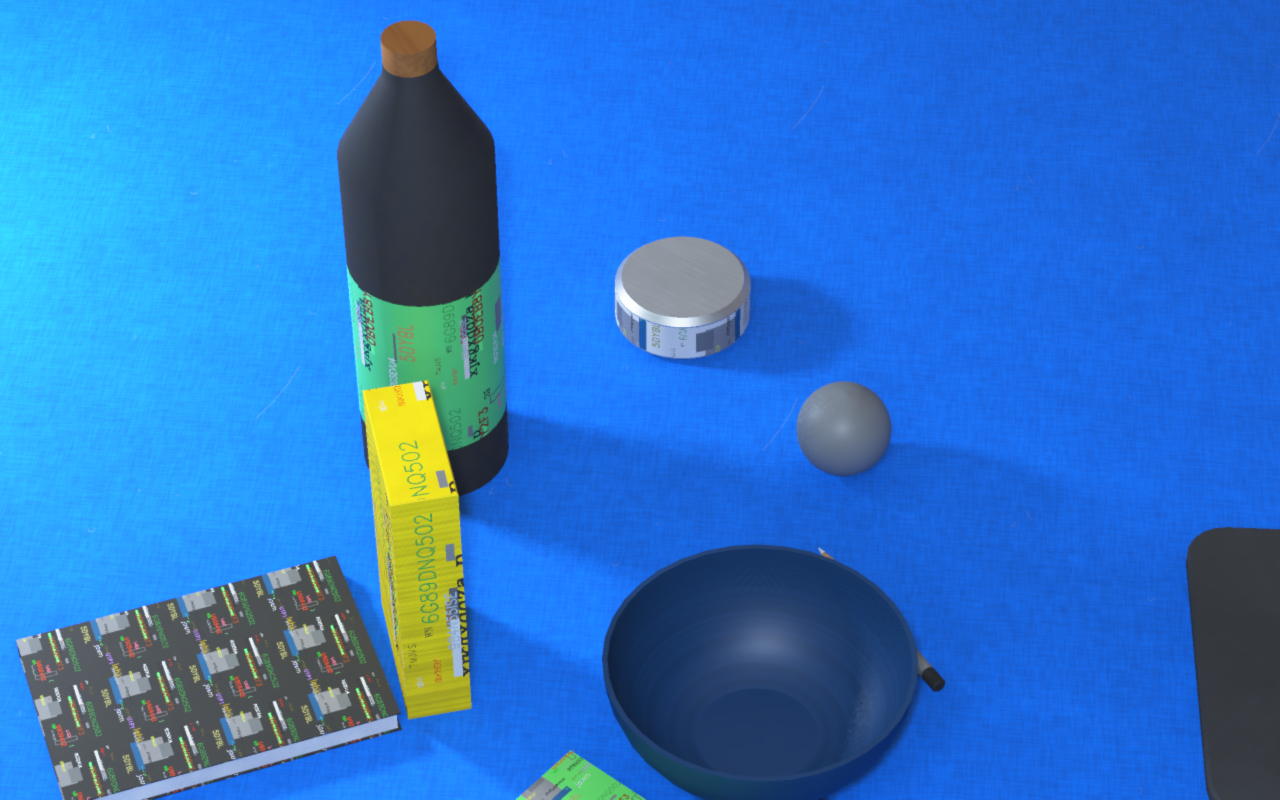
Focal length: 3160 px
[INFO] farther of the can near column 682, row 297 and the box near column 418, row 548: the can
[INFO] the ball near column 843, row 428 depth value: 1.86 m
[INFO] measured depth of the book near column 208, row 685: 1.76 m
